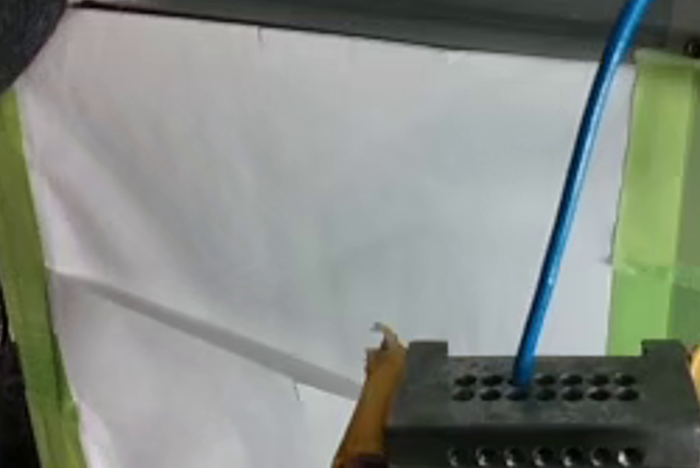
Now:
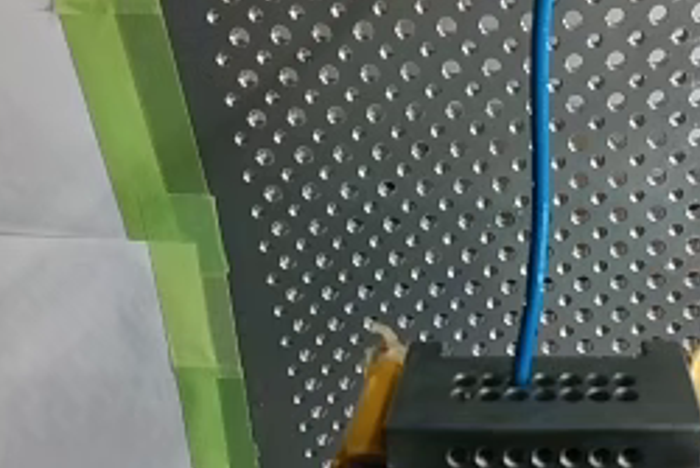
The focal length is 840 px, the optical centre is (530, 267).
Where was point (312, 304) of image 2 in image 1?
out of view
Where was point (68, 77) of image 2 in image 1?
[598, 327]
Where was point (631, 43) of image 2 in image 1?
out of view
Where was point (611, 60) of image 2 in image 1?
out of view
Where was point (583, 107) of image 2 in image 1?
out of view
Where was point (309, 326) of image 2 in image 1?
out of view
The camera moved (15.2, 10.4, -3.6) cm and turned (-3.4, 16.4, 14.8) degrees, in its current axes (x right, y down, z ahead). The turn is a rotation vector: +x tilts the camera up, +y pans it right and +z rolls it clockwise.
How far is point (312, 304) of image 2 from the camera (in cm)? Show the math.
Same point in image 1: out of view, so can't triangulate
Depth ≈ 47.2 cm
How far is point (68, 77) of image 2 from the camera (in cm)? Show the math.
Same point in image 1: (598, 327)
Lens distortion: small
Corrected for the turn = (598, 327) rotated by (3.4, -16.4, -14.8) degrees = (365, 290)
Disparity in x = 365 − 68 = 297 px
Pixels from centre = 365 − 530 = -165 px
Depth = (focal length × move right − pixels from centre × move ahead) ÷ disparity = (840 × 15.2 − (-165) × (-3.6)) ÷ 297 = (12768 − 594) ÷ 297 = 12174 ÷ 297 = 41.0 cm
